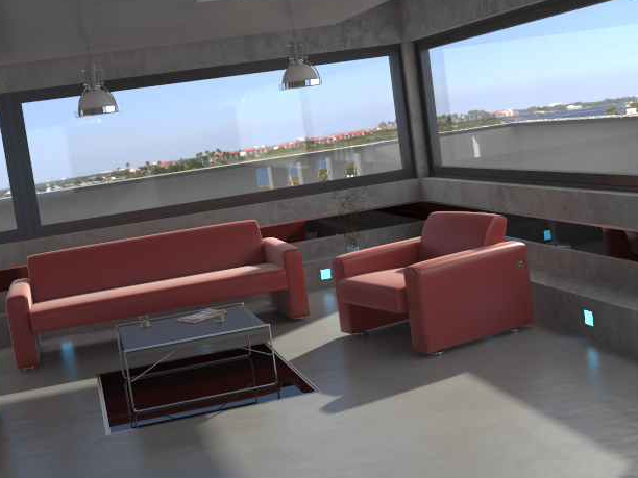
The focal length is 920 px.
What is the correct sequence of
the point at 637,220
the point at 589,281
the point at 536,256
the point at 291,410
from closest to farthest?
1. the point at 291,410
2. the point at 637,220
3. the point at 589,281
4. the point at 536,256

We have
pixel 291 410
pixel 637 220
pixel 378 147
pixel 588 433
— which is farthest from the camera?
pixel 378 147

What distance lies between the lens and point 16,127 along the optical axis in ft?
29.9

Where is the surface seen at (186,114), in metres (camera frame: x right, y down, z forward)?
(-1.40, -1.32, 9.65)

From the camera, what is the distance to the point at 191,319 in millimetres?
6916

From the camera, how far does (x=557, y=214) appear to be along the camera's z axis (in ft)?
24.9

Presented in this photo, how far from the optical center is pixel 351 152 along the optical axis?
33.4ft

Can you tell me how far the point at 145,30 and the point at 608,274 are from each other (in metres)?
3.95

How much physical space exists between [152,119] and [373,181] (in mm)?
2507

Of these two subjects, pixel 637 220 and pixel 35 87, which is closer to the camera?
pixel 637 220

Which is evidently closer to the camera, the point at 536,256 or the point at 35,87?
the point at 536,256

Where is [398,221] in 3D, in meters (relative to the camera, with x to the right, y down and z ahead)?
(0.87, -0.20, 10.26)

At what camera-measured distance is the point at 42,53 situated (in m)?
7.58

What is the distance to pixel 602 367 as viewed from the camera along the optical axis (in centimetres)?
600

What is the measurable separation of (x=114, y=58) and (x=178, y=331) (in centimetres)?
379

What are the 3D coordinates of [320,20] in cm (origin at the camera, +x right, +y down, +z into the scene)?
(1, -194, 819)

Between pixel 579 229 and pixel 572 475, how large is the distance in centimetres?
322

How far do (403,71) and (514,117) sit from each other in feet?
6.96

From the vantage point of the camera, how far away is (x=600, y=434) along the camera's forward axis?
4.88 meters

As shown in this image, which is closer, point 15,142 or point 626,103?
point 626,103

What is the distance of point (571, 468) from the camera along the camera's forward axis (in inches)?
178

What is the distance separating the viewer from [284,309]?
28.1 feet

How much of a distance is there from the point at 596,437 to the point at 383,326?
308cm
